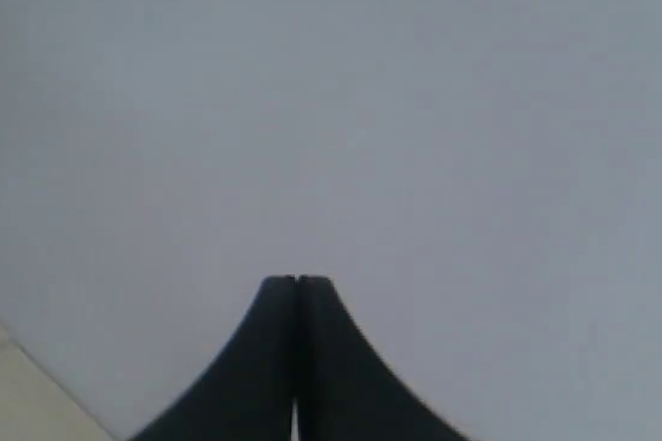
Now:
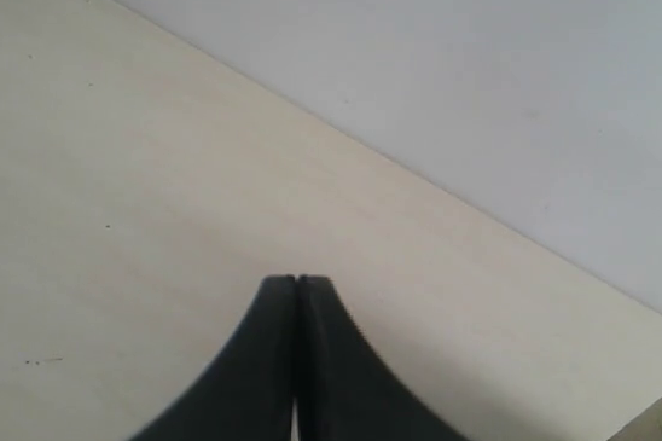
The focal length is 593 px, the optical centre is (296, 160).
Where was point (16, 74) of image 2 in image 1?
out of view
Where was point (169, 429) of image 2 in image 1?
on the gripper
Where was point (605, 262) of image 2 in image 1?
out of view
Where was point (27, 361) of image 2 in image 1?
out of view
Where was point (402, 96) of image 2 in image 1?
out of view
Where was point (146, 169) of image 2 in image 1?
out of view
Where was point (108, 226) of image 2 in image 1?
out of view
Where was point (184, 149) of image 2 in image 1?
out of view
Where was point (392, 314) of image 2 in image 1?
out of view
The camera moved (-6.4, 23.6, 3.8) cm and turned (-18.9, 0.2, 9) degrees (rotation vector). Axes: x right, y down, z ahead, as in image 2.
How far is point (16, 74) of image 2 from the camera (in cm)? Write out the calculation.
Match in image 1: out of view, so can't triangulate
Depth ≈ 48.1 cm
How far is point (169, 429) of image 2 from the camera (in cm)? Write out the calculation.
Match in image 1: it moves with the camera, so can't triangulate
Depth ≈ 6.6 cm
